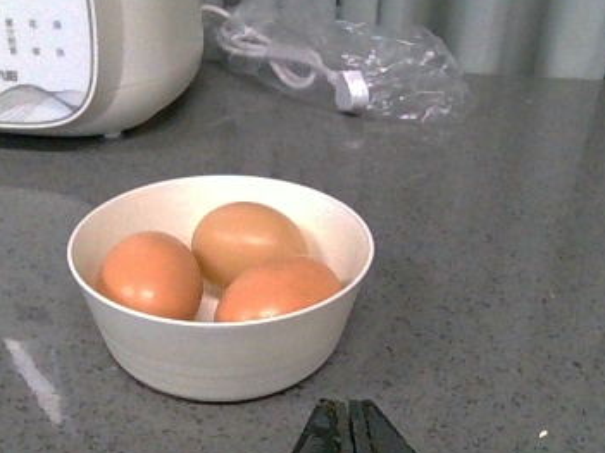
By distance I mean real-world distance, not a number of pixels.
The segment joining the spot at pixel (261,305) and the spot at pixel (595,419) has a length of 0.132 m.
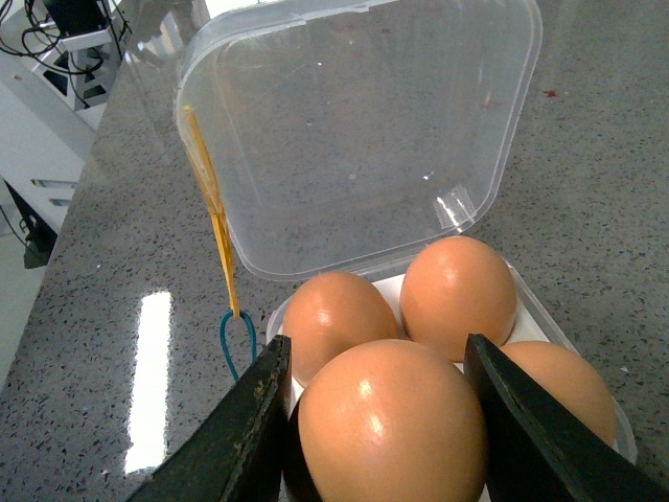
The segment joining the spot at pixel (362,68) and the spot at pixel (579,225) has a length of 0.165 m.
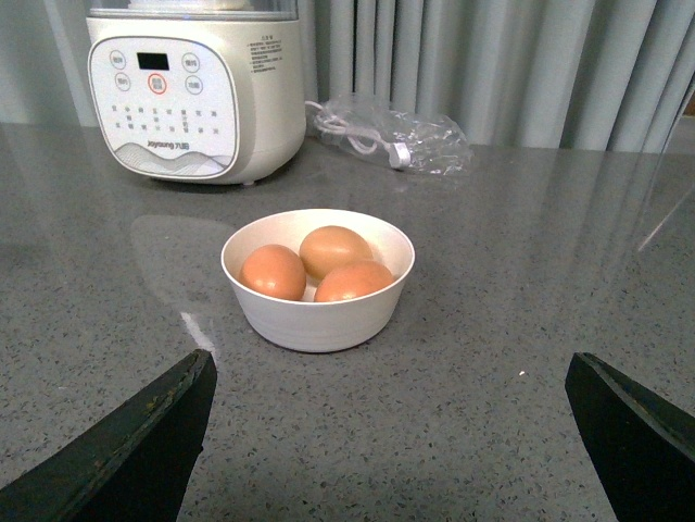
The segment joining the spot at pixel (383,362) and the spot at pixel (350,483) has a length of 0.077 m.
